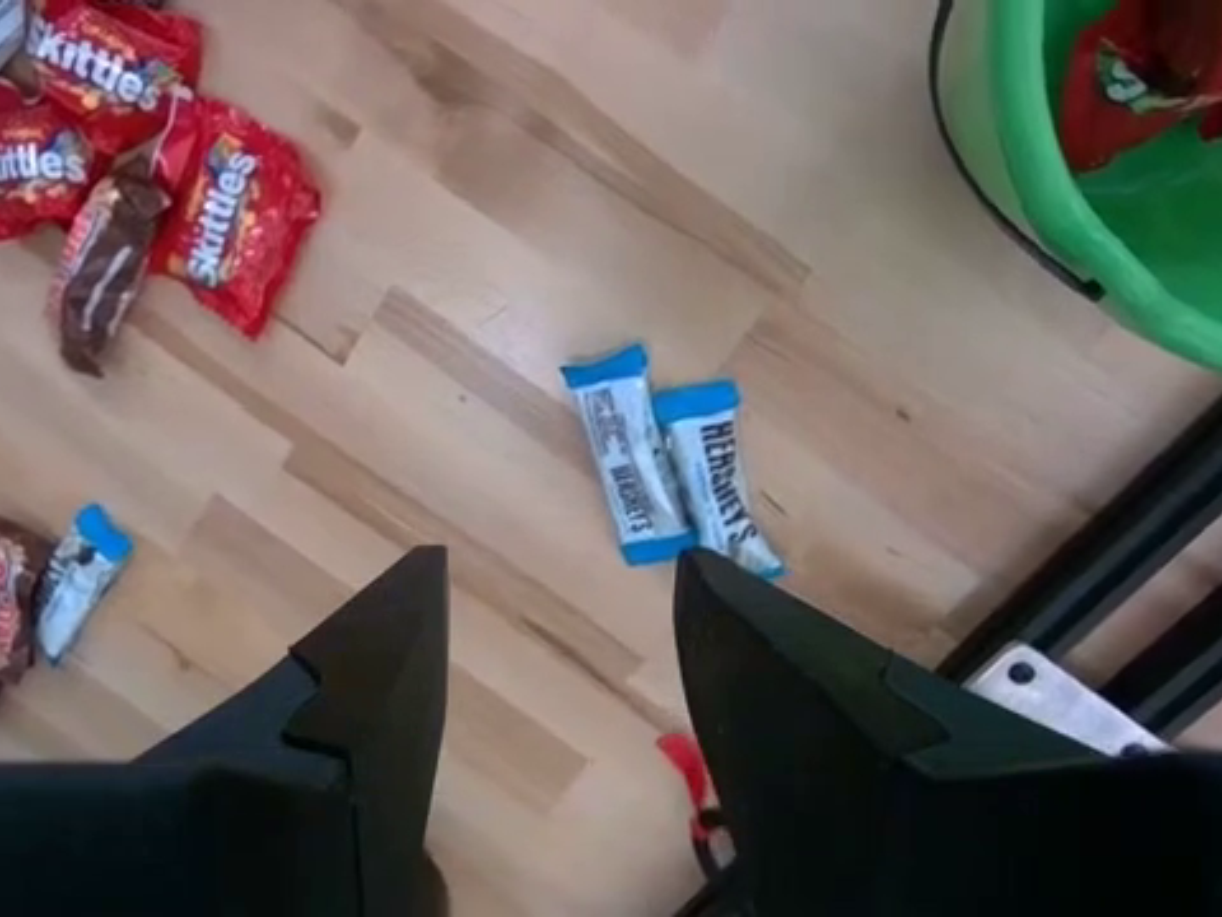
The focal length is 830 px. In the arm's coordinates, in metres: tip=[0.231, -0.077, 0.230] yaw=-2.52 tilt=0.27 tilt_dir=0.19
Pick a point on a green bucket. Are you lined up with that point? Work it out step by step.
Green bucket: pixel (1159, 192)
Spot straight below the gripper: (680, 360)
Offset right in the image ~ 0.158 m
Offset up in the image ~ 0.065 m
Image right, in the arm's axes = (cos(yaw), sin(yaw)) = (cos(-2.52), sin(-2.52)) = (-0.813, -0.582)
Image up, in the arm's axes = (-sin(yaw), cos(yaw)) = (0.582, -0.813)
Move = offset right * image right + offset up * image up = 0.158 * (-0.813, -0.582) + 0.065 * (0.582, -0.813) = (-0.091, -0.145) m
New position = tip + move = (0.231, -0.077) + (-0.091, -0.145) = (0.140, -0.222) m
Distance to move = sqrt((-0.091)**2 + (-0.145)**2) = 0.171 m
Lined up (within 0.02 m)? 0.171 >= 0.02, so no
